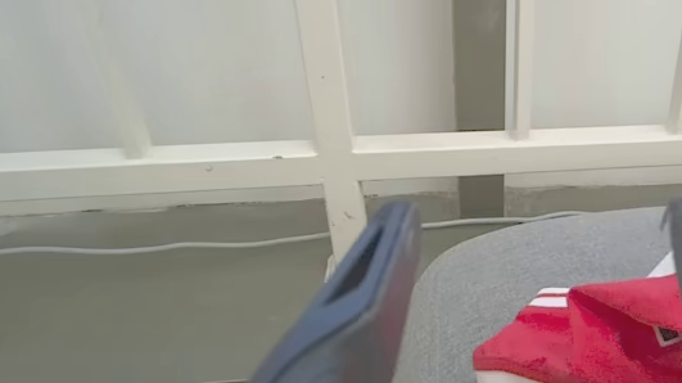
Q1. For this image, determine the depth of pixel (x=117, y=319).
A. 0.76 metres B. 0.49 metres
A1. A

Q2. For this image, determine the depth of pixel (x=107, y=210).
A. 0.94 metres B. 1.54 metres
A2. A

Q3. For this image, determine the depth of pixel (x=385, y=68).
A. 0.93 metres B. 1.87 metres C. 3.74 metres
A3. A

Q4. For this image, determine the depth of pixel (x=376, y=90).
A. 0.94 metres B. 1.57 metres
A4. A

